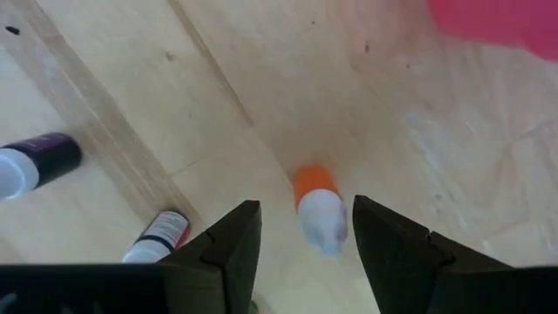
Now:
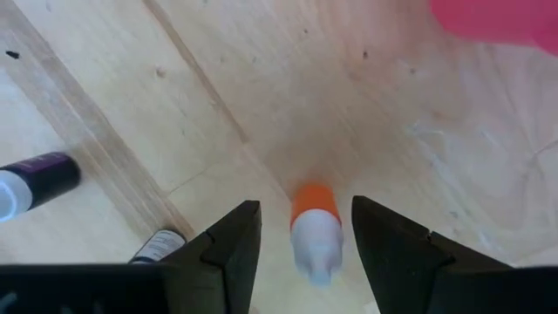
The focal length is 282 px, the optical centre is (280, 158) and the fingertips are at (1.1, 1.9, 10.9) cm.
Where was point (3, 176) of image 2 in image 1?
[12, 154]
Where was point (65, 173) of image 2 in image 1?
[69, 153]
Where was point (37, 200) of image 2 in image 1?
[42, 179]
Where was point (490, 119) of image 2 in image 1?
[473, 111]
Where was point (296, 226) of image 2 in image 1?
[302, 205]
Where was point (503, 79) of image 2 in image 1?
[486, 76]
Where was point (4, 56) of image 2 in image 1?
[4, 31]
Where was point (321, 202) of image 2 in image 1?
[323, 183]
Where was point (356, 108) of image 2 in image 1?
[356, 98]
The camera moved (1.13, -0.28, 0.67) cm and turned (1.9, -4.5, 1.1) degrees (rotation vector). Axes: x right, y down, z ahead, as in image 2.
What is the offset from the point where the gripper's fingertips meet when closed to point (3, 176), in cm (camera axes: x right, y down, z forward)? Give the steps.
Same point in image 1: (12, 154)
Lens distortion: small
With the camera's turn undone = (12, 154) rotated by (-1.9, 4.5, -1.1) degrees = (51, 168)
Shift in x = 51 - 3 = 48 px
Pixels from centre = 51 - 280 = -229 px
Depth = (focal length * move right - pixels from centre * move ahead) / shift = (282 * 1.13 - (-229) * 0.67) / 48 = (318.66 - (-153.43)) / 48 = 472.09 / 48 = 9.8 cm
Right of the camera = (x - centre x) * depth / focal length = (3 - 280) * 9.8 / 282 = -9.6 cm
Down from the camera = (y - centre y) * depth / focal length = (176 - 158) * 9.8 / 282 = 0.6 cm
Offset = (right, down, depth) - fingertips = (-9.6, 0.6, 9.8) - (1.1, 1.9, 10.9) = (-10.7, -1.3, -1.1) cm
Between the fingers? no
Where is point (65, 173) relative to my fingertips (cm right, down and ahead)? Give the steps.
Same point in image 1: (69, 153)
Lens distortion: small
With the camera's turn undone = (69, 153) rotated by (-1.9, 4.5, -1.1) degrees = (102, 166)
Shift in x = 102 - 65 = 37 px
Pixels from centre = 102 - 280 = -178 px
Depth = (focal length * move right - pixels from centre * move ahead) / shift = (282 * 1.13 - (-178) * 0.67) / 37 = (318.66 - (-119.26)) / 37 = 437.92 / 37 = 11.8 cm
Right of the camera = (x - centre x) * depth / focal length = (65 - 280) * 11.8 / 282 = -9.0 cm
Down from the camera = (y - centre y) * depth / focal length = (173 - 158) * 11.8 / 282 = 0.6 cm
Offset = (right, down, depth) - fingertips = (-9.0, 0.6, 11.8) - (1.1, 1.9, 10.9) = (-10.1, -1.3, 0.9) cm
Between the fingers? no
